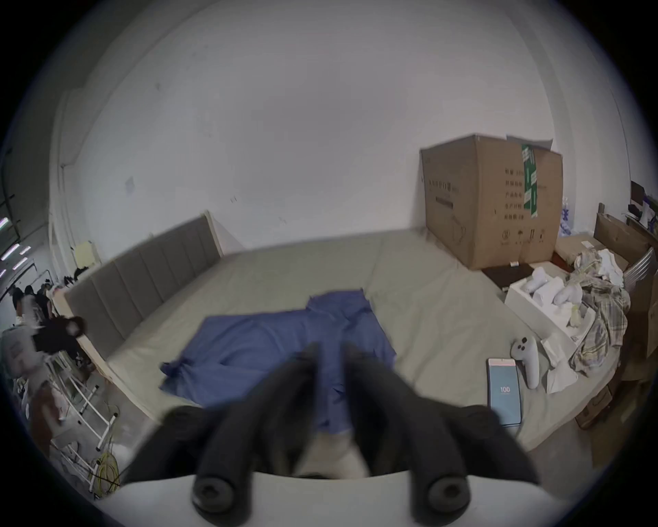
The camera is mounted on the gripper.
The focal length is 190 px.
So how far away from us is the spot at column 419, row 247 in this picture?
Roughly 85.8 centimetres
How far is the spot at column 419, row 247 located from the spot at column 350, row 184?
Roughly 55.4 centimetres
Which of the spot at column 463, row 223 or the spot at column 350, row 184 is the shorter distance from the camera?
The spot at column 463, row 223
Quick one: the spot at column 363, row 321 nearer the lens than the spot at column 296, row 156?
Yes
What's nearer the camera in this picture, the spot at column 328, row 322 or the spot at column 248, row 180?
The spot at column 328, row 322
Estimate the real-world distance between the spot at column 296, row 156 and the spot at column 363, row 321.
Roughly 103.1 centimetres
